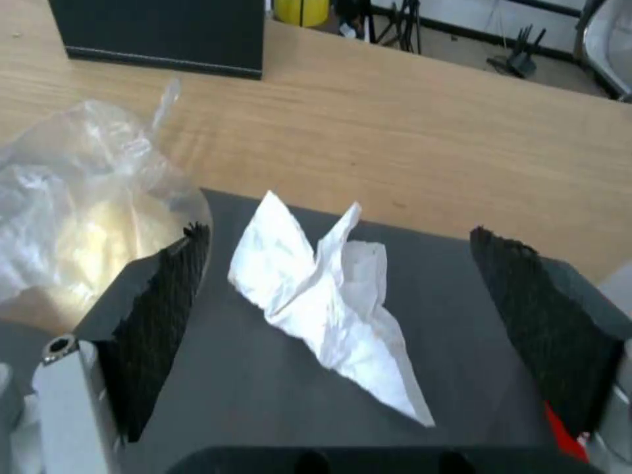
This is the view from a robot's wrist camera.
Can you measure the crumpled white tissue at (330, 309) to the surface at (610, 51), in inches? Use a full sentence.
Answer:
The crumpled white tissue at (330, 309) and the surface at (610, 51) sit about 75.2 inches from each other.
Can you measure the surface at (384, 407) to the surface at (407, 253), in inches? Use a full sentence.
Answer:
The surface at (384, 407) and the surface at (407, 253) sit about 4.0 inches from each other.
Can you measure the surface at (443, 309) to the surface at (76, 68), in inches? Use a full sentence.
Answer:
The surface at (443, 309) and the surface at (76, 68) sit about 15.4 inches from each other.
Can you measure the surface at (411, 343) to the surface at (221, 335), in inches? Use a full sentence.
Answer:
The surface at (411, 343) and the surface at (221, 335) sit about 5.1 inches from each other.
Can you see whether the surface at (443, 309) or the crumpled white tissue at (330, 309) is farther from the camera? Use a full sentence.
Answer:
Of the surface at (443, 309) and the crumpled white tissue at (330, 309), the camera is farther from the surface at (443, 309).
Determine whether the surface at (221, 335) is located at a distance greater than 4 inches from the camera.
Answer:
yes
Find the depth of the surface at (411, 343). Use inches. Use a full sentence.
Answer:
The picture puts the surface at (411, 343) at a depth of 8.8 inches.
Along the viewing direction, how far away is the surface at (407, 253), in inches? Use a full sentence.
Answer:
Looking through the camera, the surface at (407, 253) is about 10.5 inches away.
